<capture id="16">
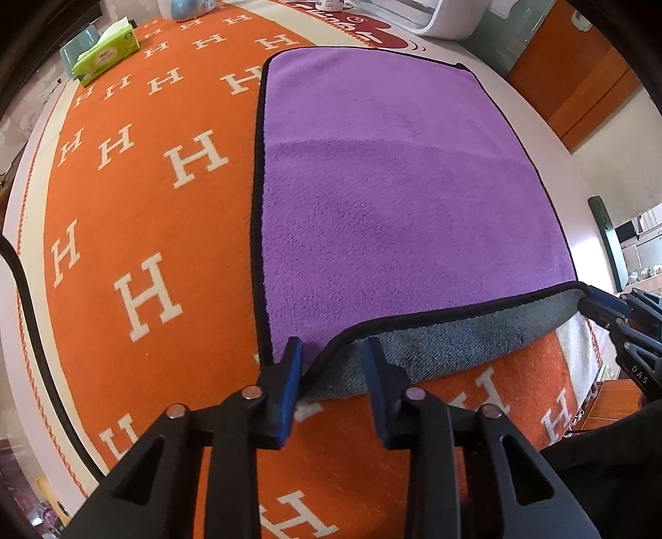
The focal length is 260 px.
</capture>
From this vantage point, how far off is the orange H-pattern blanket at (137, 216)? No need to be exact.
About 14 cm.
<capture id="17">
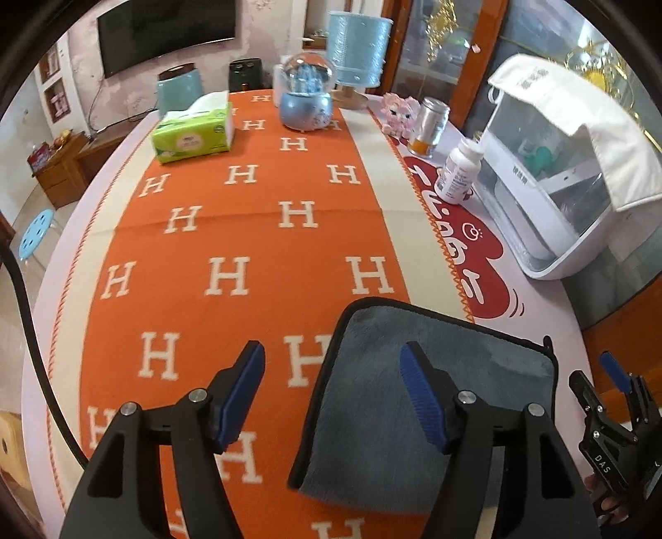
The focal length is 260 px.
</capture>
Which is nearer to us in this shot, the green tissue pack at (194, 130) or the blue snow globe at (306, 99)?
The green tissue pack.
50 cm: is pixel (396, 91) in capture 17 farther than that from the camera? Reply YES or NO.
YES.
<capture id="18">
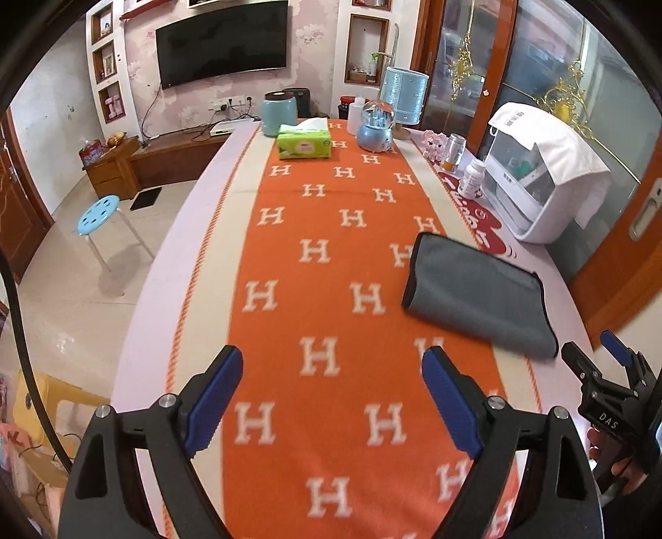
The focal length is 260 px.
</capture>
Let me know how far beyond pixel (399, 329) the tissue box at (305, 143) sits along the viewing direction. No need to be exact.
About 23 cm.
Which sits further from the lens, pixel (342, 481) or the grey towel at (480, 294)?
The grey towel at (480, 294).
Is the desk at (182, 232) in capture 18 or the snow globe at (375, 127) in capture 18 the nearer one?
The desk.
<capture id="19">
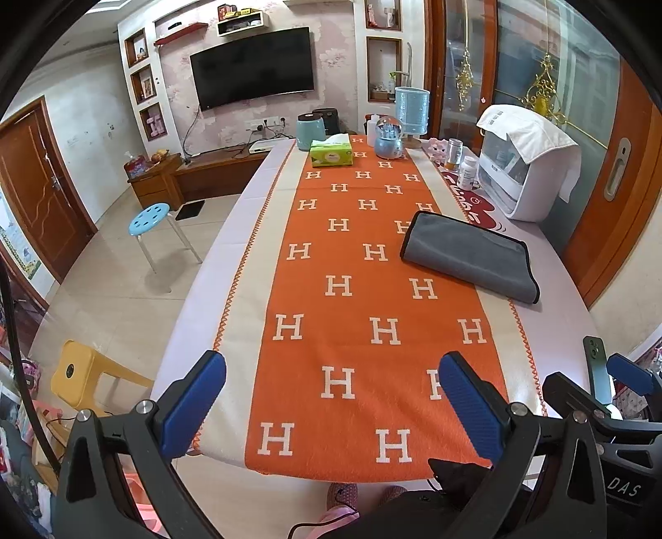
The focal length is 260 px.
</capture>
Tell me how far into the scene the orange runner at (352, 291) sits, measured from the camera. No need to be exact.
About 43 cm.
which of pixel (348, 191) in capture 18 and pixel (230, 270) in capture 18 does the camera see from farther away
Pixel (348, 191) in capture 18.
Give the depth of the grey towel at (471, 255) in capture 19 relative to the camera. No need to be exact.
About 45 cm.
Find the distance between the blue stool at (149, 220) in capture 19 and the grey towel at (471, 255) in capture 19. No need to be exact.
About 158 cm.
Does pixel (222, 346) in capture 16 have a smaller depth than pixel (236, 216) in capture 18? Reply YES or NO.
YES.
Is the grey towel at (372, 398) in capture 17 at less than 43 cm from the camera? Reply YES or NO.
YES.
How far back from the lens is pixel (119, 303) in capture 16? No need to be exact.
About 13 cm.
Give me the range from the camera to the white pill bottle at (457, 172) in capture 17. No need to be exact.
About 31 cm.
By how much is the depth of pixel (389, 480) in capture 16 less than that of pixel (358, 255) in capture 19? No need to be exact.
37 cm.
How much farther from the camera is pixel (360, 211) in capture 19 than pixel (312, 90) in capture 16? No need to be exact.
41 cm.
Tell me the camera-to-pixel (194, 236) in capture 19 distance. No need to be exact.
About 183 cm.
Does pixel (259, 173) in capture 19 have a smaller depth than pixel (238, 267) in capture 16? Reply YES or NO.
NO.
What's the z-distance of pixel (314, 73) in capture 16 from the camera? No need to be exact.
About 19 cm.
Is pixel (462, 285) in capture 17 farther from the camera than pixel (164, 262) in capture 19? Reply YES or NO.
NO.
